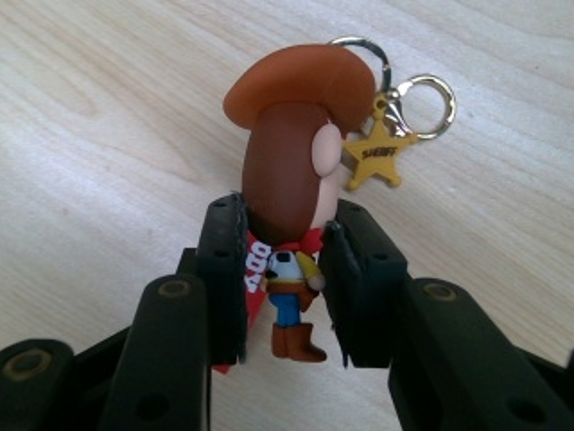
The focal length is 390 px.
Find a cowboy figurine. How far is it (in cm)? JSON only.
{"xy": [298, 99], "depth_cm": 9.7}
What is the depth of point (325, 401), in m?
0.16
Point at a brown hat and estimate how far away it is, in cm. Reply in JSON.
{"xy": [318, 74], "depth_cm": 9.2}
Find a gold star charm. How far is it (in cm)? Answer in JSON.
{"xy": [375, 151], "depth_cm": 14.4}
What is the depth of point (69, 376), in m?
0.06
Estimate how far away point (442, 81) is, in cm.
14.2
